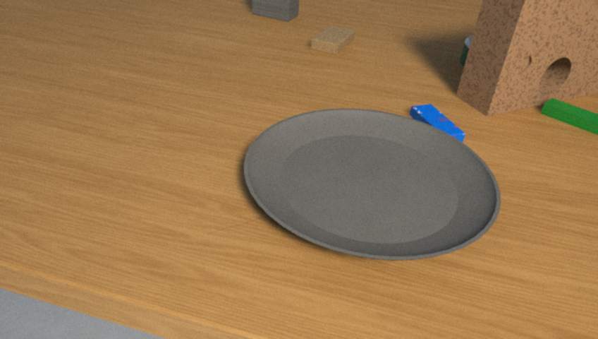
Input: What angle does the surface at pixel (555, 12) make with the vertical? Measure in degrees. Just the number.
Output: 0
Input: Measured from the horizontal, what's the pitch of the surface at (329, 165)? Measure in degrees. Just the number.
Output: 0
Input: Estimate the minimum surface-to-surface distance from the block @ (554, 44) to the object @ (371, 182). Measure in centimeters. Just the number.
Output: 10
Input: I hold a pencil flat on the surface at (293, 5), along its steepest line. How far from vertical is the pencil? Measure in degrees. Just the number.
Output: 0
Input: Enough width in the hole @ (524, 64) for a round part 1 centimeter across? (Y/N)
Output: Y
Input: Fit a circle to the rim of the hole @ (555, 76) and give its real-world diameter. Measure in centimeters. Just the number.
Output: 5
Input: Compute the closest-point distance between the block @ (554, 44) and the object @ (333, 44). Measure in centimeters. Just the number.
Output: 17
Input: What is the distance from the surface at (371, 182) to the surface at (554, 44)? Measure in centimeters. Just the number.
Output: 27
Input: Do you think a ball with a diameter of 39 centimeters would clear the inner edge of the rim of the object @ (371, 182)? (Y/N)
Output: N
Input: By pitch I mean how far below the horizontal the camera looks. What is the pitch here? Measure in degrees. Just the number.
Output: 35
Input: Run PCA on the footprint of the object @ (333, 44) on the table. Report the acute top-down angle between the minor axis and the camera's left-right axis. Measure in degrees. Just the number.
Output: 22
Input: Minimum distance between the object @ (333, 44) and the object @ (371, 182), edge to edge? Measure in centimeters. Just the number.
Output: 18
